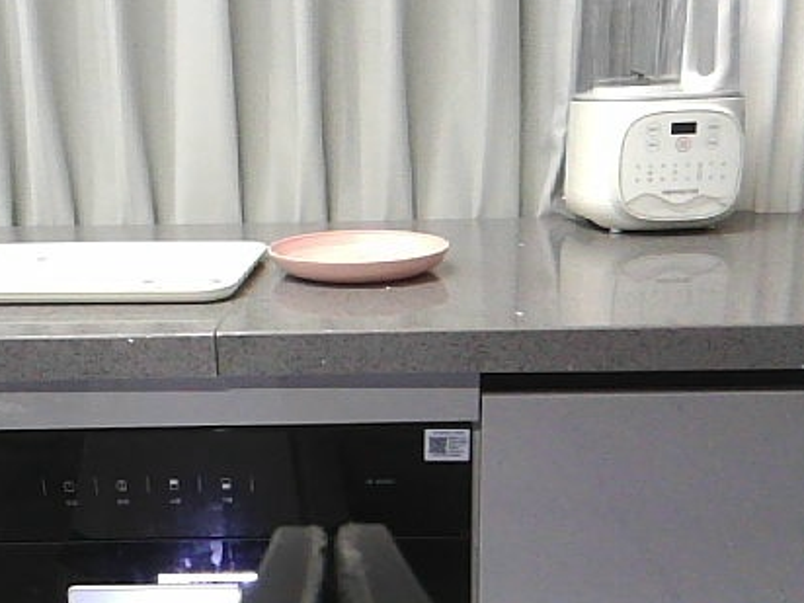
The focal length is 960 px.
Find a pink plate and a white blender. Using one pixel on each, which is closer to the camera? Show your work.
Pink plate: pixel (326, 268), depth ≈ 98.1 cm
White blender: pixel (656, 112), depth ≈ 118.0 cm
Depths: 98.1 < 118.0
Closer to the camera: pink plate
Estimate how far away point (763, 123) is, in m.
1.370
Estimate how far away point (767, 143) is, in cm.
137.9
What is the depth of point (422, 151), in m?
1.431
